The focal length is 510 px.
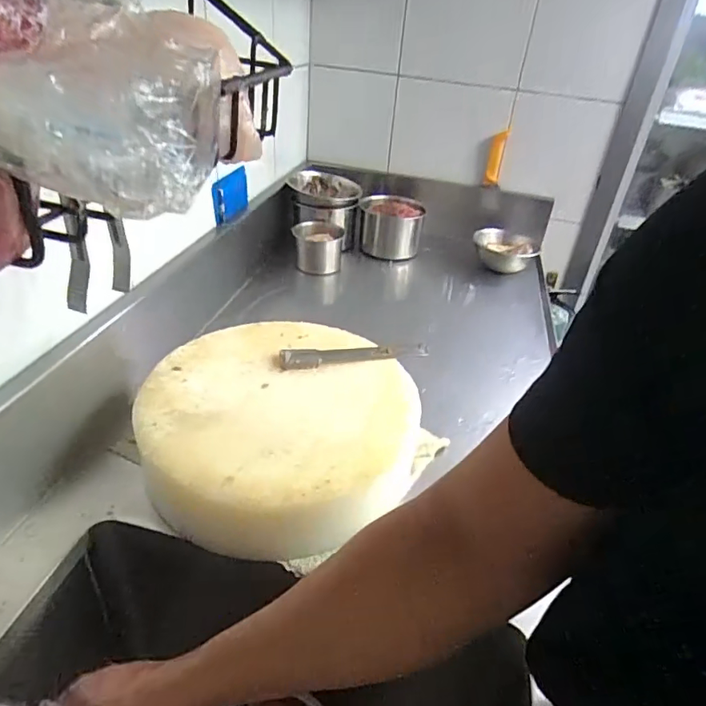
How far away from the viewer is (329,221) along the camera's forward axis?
4.082ft

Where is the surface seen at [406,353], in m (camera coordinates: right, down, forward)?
(0.081, 0.001, 0.770)

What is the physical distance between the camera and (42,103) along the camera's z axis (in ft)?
0.493

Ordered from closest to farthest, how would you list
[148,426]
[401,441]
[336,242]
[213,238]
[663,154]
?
[148,426] → [401,441] → [213,238] → [336,242] → [663,154]

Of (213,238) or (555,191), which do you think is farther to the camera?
(555,191)

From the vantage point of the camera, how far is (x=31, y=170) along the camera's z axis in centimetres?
15.0

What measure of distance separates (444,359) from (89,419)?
0.588 meters

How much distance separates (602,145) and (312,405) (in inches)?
45.42

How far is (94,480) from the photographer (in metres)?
0.707

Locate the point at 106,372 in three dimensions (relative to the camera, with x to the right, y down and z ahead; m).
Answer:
(-0.357, 0.028, 0.742)

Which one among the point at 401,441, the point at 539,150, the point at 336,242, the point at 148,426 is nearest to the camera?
the point at 148,426

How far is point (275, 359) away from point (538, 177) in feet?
3.288

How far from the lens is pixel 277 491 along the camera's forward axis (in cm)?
54.3

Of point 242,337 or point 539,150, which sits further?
point 539,150

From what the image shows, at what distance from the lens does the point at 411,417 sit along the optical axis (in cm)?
74.2

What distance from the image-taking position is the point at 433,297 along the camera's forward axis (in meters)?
1.190

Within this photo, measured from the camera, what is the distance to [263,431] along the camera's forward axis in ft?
2.093

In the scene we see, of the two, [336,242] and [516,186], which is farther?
[516,186]

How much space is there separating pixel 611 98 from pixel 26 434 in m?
1.450

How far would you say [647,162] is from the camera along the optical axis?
1576 mm

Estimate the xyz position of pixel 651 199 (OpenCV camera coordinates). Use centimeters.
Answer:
(97.0, -49.7, 162.3)

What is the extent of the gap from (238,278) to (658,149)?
1.373m

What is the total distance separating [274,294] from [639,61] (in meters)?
0.987
